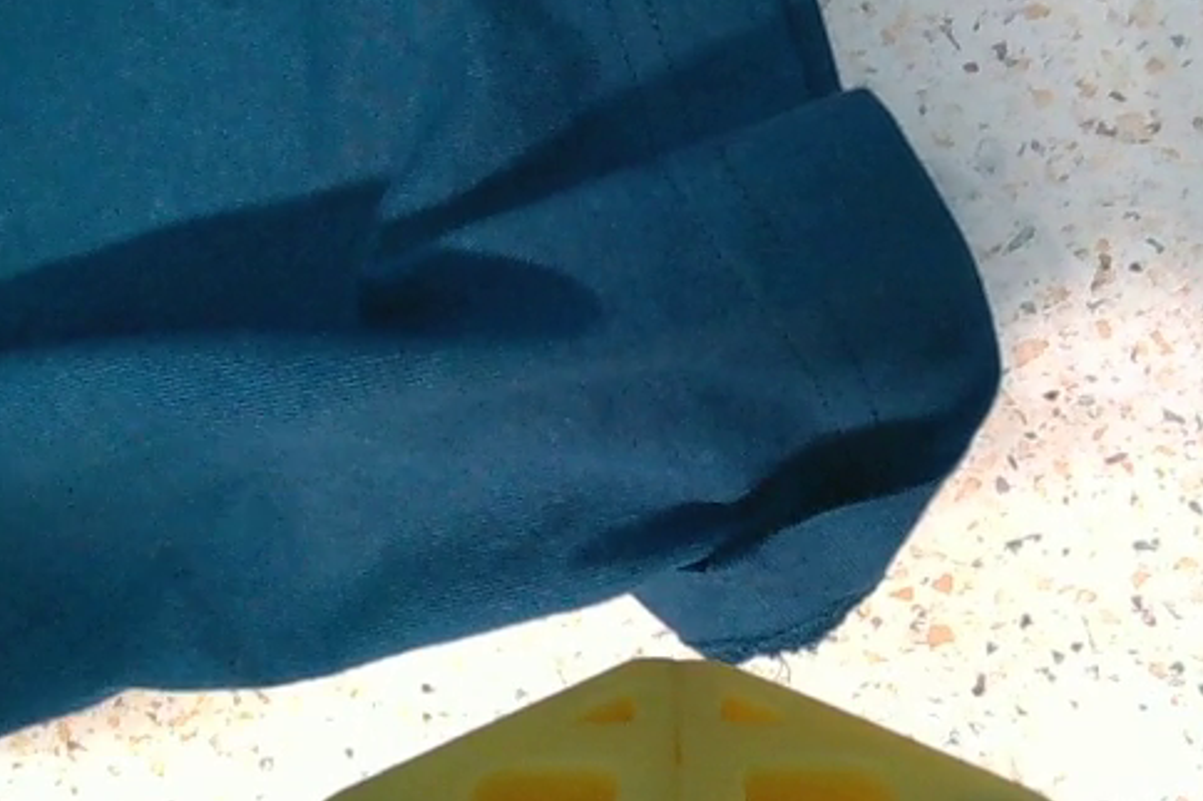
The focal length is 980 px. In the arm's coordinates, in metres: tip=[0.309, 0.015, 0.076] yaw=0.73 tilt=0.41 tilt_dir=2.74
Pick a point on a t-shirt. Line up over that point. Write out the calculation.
T-shirt: pixel (398, 250)
Where the gripper would land: (744, 548)
Offset right in the picture: about -0.056 m
Offset up in the picture: about 0.046 m
Picture right, in the arm's axes = (cos(yaw), sin(yaw)) = (cos(0.73), sin(0.73)) = (0.745, 0.667)
Picture up, in the arm's axes = (-sin(yaw), cos(yaw)) = (-0.667, 0.745)
Move = offset right * picture right + offset up * picture up = -0.056 * (0.745, 0.667) + 0.046 * (-0.667, 0.745) = (-0.072, -0.003) m
New position = tip + move = (0.309, 0.015) + (-0.072, -0.003) = (0.237, 0.012) m
Length of the move = sqrt((-0.072)^2 + (-0.003)^2) = 0.072 m
Lined up already (within 0.02 m)? 0.072 >= 0.02, so no
